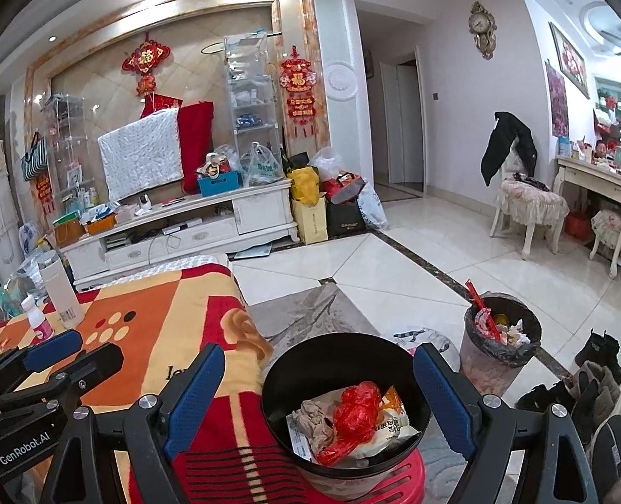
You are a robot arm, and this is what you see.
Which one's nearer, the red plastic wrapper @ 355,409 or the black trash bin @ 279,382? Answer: The red plastic wrapper.
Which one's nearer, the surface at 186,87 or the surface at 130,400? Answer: The surface at 130,400.
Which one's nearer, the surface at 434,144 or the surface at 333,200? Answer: The surface at 333,200.
